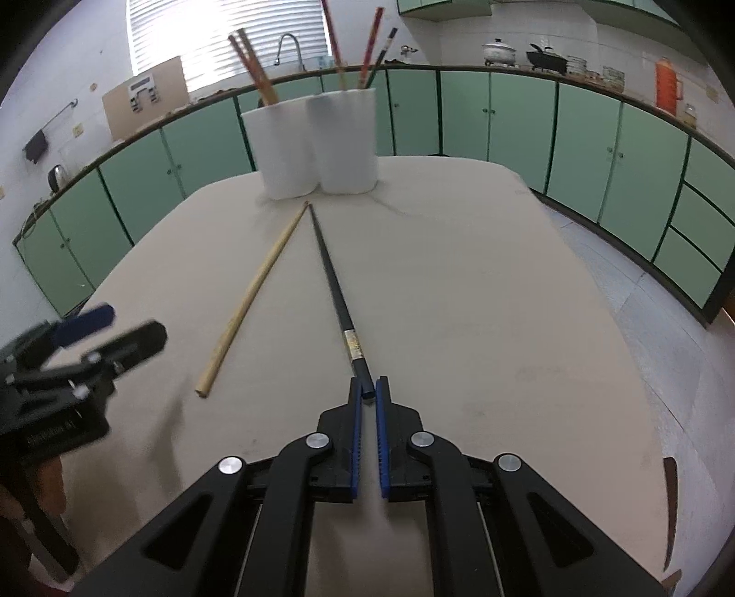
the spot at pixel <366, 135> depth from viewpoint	25.6 cm.
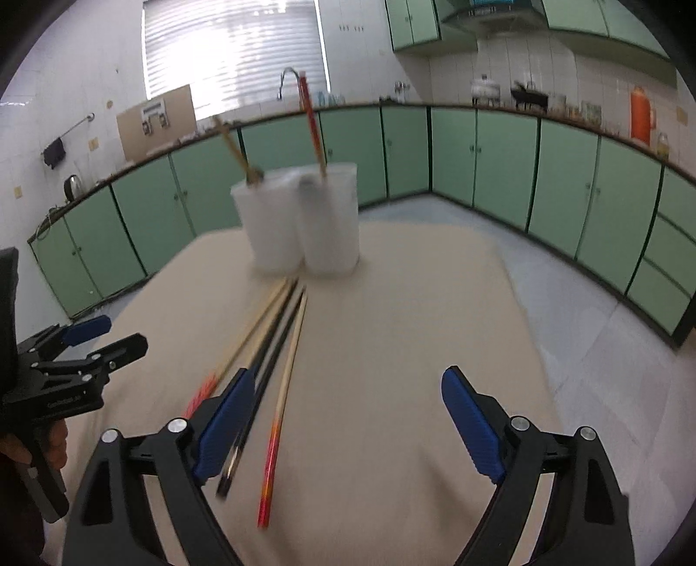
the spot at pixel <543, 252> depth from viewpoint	122.7 cm.
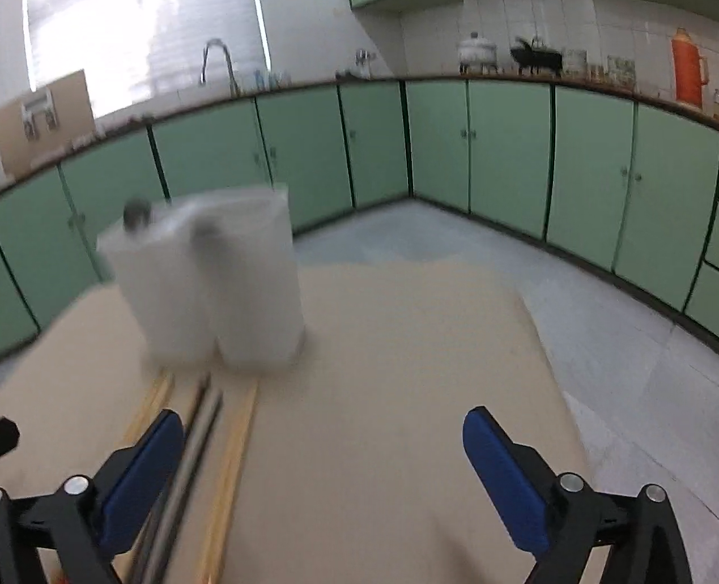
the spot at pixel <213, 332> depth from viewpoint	25.0 cm.
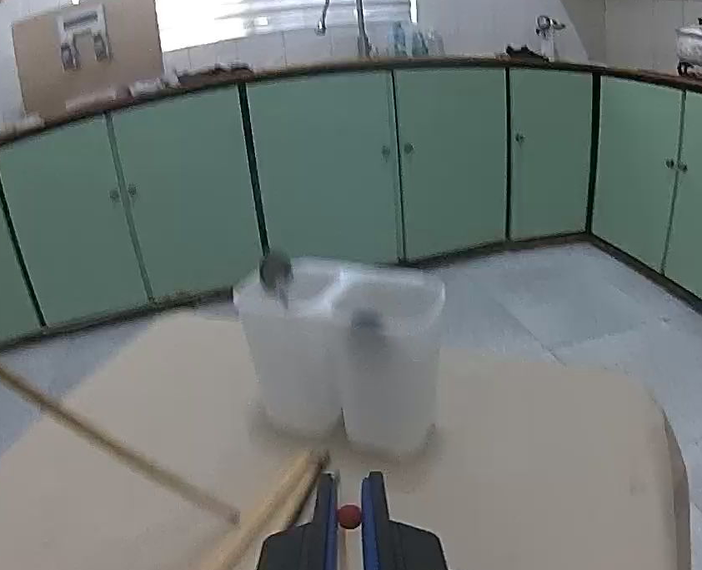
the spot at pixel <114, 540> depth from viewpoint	31.2 cm.
